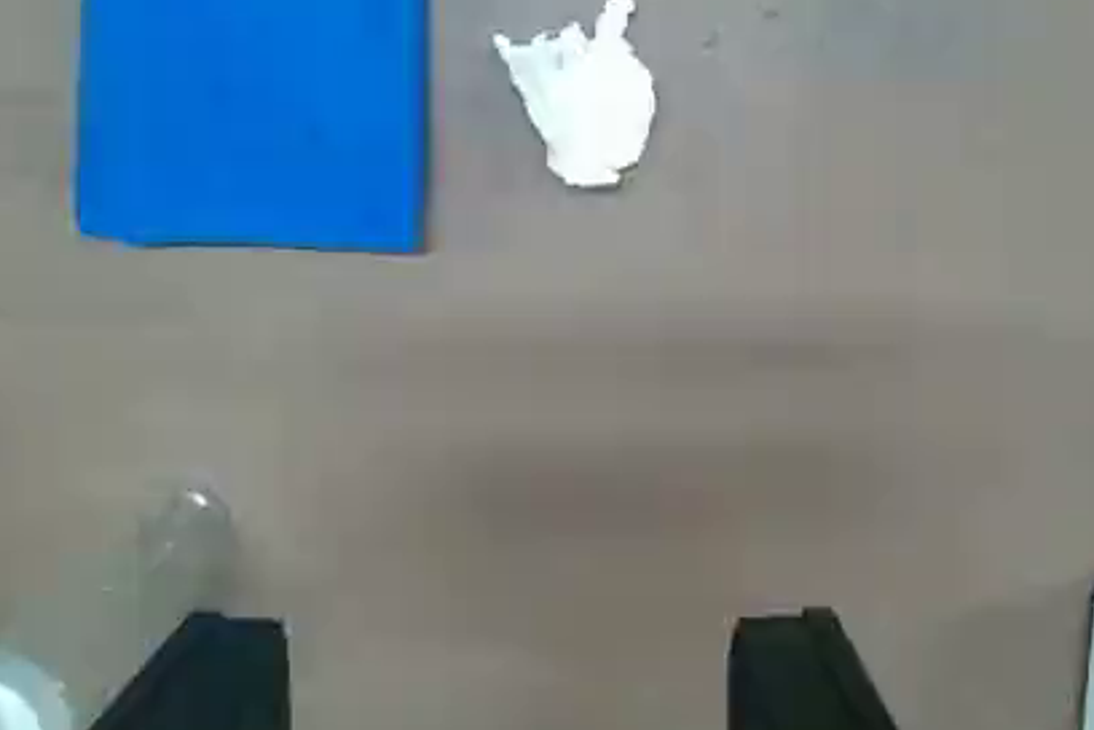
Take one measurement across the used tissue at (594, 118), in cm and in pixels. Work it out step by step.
Actual size ~ 8.8 cm
Opposite edges: (565, 28), (616, 183)
Apparent size = sqrt((616 - 565)**2 + (183 - 28)**2) = 163 px
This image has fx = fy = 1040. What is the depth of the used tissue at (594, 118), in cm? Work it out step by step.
Distance = focal length * actual size / apparent size = 1040 * 8.8 / 163 = 56.1 cm
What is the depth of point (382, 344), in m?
0.595
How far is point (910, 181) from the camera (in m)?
0.581
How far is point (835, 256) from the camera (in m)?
0.587
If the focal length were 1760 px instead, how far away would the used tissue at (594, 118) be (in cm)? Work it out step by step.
Distance = focal length * actual size / apparent size = 1760 * 8.8 / 163 = 95.0 cm
